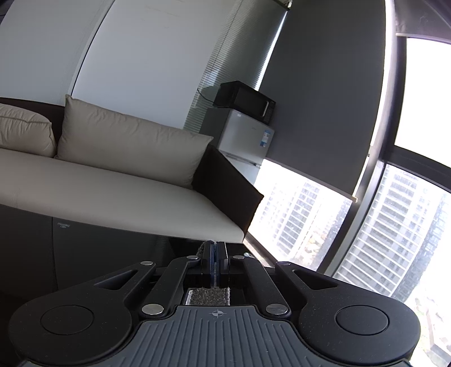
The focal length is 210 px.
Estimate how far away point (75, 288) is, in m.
0.063
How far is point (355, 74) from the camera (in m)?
1.030
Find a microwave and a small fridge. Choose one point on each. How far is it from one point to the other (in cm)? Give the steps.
Microwave: at (237, 96), depth ≈ 160.0 cm
Small fridge: at (241, 138), depth ≈ 162.5 cm
Offset in the image plane ≈ 37.1 cm
Depth offset = 162.5 − 160.0 = 2.5 cm
Total distance = √(offset in the image plane² + depth offset²) = √(37.1² + 2.5²) = 37.2 cm
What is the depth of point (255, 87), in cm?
208.0
